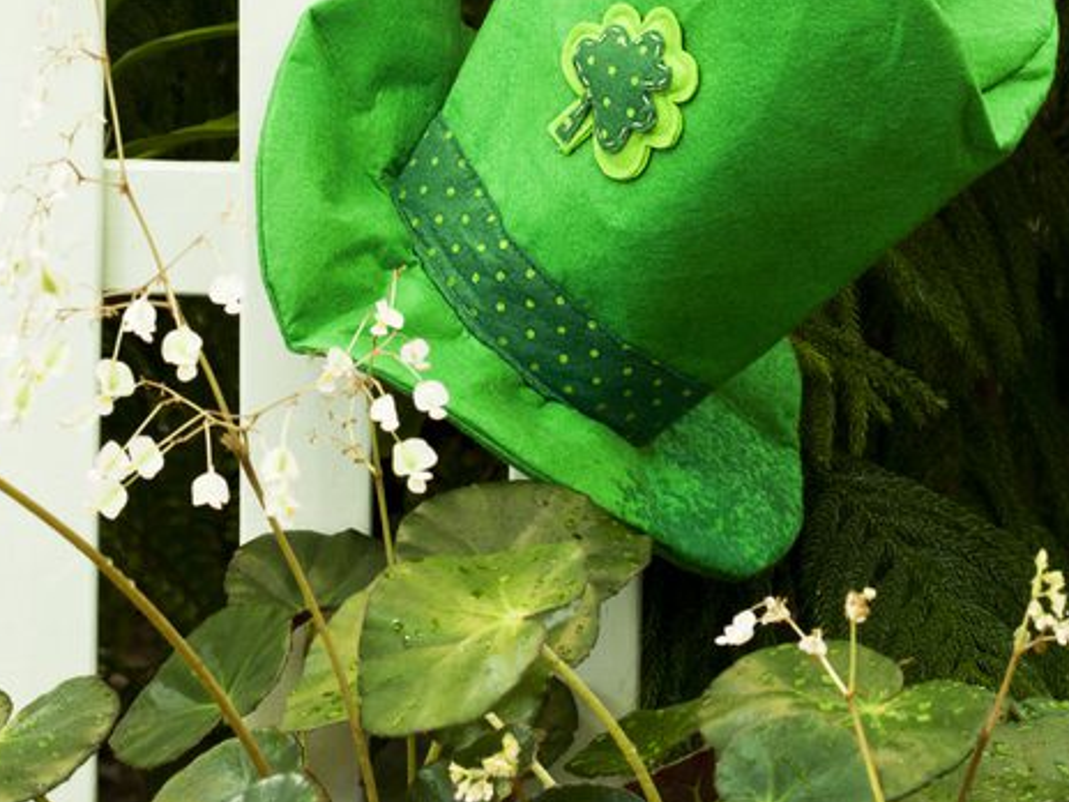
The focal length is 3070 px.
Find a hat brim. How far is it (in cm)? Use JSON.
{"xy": [367, 238], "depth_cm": 139.8}
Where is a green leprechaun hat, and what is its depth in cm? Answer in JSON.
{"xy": [660, 146], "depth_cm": 130.5}
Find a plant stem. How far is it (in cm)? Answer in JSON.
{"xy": [100, 568], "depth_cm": 120.9}
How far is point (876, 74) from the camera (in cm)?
127.2
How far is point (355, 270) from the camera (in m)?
1.396
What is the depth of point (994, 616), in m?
1.463
